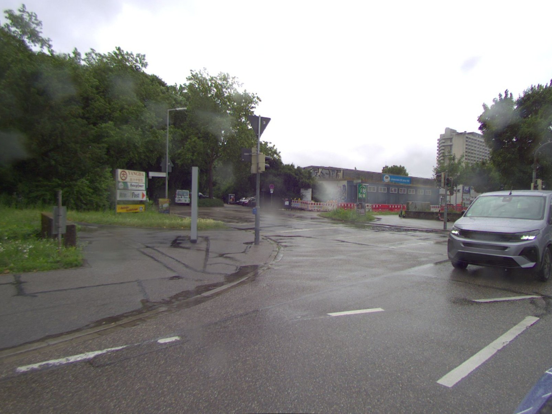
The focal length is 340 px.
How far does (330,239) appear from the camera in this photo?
13.4 m

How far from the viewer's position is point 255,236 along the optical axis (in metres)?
13.7

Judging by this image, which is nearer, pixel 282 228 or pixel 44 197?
pixel 282 228

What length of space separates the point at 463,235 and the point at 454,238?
317mm

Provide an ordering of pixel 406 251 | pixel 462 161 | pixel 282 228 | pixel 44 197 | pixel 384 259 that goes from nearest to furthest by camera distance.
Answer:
pixel 384 259
pixel 406 251
pixel 282 228
pixel 44 197
pixel 462 161

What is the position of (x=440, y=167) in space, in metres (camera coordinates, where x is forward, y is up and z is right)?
(36.02, 4.08, 17.41)

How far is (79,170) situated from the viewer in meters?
23.5

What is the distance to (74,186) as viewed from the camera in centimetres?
2267

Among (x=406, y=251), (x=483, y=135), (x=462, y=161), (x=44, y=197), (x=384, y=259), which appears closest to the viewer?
(x=384, y=259)

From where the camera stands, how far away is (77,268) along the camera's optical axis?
6.93 metres

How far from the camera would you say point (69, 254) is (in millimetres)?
7708

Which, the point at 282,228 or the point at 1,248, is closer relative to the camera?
the point at 1,248

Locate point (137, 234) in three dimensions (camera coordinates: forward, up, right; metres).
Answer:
(12.92, -0.99, -5.17)

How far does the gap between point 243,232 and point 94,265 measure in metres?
8.14

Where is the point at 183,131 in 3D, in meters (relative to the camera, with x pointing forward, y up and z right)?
(43.83, 9.21, -11.81)

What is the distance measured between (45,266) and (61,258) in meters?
0.43

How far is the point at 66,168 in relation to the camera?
2246 cm

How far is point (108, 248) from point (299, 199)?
36.2 metres

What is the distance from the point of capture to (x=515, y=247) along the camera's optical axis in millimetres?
6470

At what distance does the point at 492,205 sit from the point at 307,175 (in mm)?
39023

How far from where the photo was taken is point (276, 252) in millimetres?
10072

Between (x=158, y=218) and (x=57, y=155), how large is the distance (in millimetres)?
10431

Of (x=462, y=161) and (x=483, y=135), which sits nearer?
(x=483, y=135)
